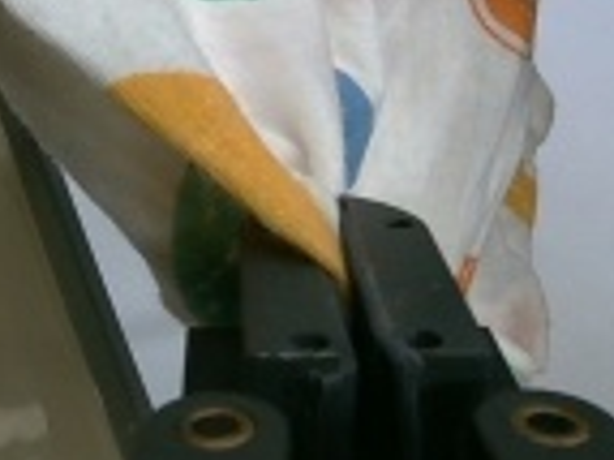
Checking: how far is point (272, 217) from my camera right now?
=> 9.9 centimeters
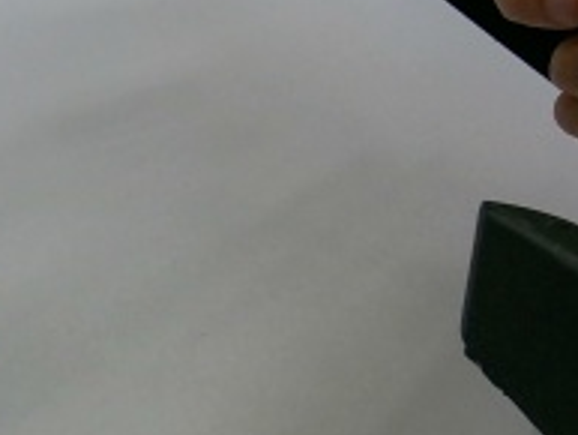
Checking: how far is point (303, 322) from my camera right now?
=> 29.7 centimeters
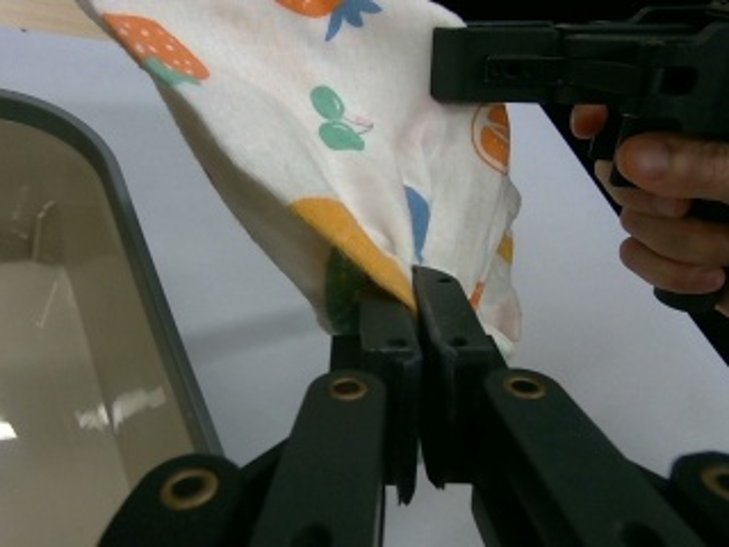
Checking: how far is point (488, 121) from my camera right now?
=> 18.1 centimeters
